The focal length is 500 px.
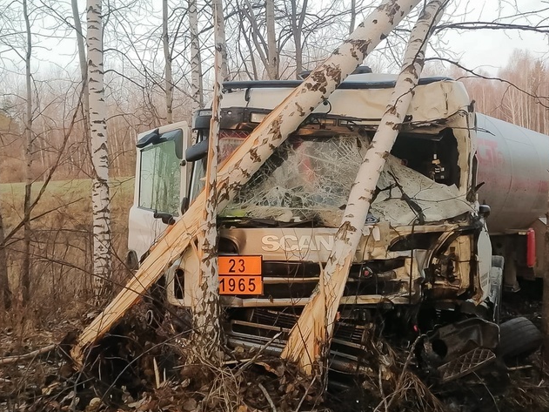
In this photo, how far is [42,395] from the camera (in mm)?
3792

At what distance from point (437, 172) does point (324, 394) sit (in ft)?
7.73

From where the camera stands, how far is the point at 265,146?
12.7 feet

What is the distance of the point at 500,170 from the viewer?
646cm

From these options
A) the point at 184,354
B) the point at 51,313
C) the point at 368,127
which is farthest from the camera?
the point at 51,313

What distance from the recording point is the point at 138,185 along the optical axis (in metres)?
6.78

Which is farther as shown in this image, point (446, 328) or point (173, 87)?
point (173, 87)

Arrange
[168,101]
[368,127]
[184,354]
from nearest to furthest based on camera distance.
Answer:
[184,354], [368,127], [168,101]

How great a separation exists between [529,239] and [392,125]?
4.51 m

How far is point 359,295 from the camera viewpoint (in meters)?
3.97

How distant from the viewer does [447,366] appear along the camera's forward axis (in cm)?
388

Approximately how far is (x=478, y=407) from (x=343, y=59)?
3009mm

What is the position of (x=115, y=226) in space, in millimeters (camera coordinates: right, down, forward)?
(-4345, 544, 13581)

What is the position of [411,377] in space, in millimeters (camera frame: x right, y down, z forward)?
(1019, 1269, 3672)

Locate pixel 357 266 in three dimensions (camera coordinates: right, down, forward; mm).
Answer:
(662, 480, 3965)

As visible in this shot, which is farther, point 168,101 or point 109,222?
point 168,101

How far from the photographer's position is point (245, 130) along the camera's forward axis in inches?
177

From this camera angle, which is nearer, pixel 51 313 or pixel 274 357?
pixel 274 357

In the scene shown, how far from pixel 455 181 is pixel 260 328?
223 centimetres

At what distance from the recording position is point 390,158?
15.7 ft

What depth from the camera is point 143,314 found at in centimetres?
442

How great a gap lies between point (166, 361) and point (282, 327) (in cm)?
98

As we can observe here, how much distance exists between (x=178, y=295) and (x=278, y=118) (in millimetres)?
1718
